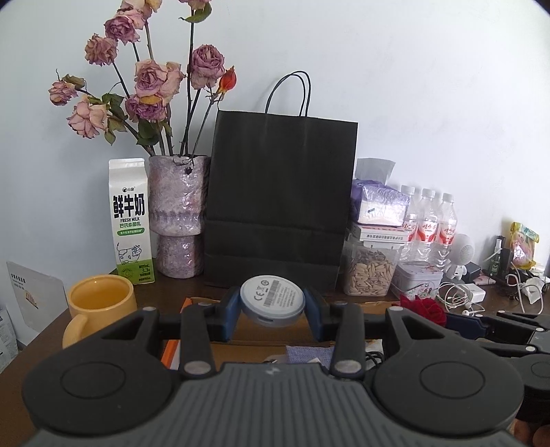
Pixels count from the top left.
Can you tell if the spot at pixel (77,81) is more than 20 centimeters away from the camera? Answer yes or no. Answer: Yes.
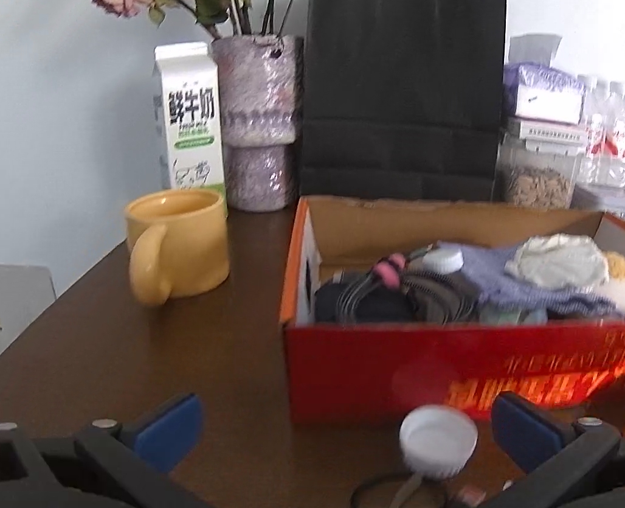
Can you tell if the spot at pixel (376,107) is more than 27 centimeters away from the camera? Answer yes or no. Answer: Yes.
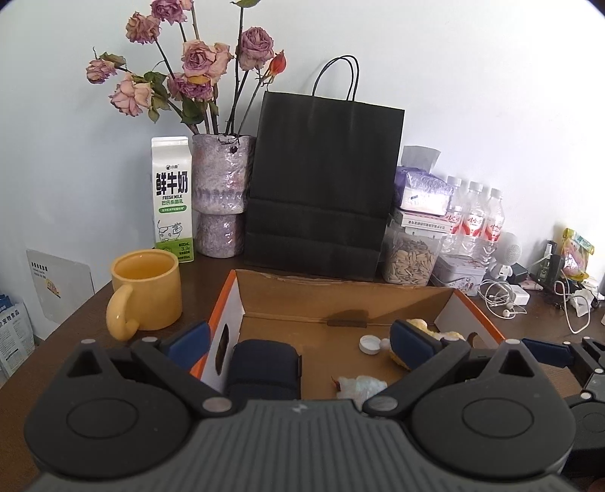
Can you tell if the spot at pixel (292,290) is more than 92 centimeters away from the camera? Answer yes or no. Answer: No.
